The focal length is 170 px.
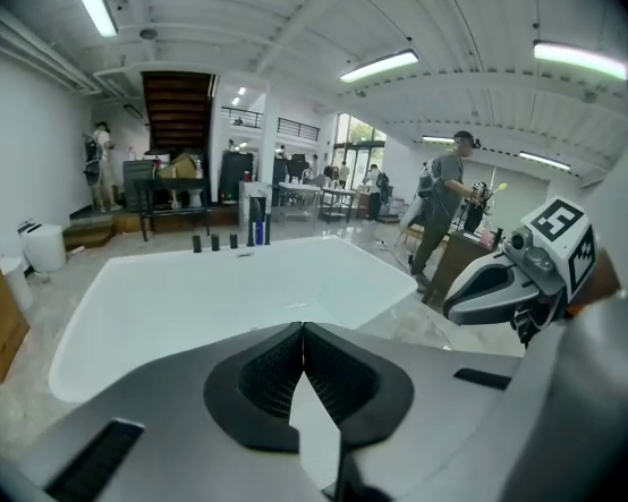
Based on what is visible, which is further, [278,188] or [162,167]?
[278,188]

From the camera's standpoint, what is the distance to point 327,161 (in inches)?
170.98

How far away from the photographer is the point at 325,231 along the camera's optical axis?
340.2cm

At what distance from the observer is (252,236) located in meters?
0.982

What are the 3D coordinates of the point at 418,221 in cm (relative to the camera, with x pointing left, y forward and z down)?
(-124.7, 186.3, -33.1)

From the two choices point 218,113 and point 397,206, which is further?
point 397,206

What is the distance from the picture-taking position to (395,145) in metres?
4.806

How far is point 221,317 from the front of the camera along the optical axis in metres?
0.869

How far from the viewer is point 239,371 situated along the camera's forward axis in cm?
5.6

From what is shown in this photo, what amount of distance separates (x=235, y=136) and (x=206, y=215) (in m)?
1.956

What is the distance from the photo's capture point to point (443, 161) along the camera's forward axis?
1299 millimetres

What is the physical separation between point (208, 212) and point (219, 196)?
0.559 metres

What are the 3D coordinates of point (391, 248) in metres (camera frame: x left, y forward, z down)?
(-1.455, 3.098, -0.028)

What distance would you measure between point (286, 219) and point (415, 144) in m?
5.429

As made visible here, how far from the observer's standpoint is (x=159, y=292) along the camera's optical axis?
64.9 centimetres

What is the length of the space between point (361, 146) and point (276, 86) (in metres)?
3.023

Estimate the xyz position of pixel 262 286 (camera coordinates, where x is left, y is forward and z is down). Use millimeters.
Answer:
(307, 999, 214)

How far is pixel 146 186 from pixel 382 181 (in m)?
5.192

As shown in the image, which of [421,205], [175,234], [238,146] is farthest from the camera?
[238,146]

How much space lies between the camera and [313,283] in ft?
3.971

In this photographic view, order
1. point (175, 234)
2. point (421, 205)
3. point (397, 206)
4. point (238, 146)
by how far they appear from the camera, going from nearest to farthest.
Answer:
point (421, 205) < point (175, 234) < point (238, 146) < point (397, 206)

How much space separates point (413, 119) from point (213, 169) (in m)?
5.228

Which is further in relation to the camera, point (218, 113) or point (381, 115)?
point (381, 115)
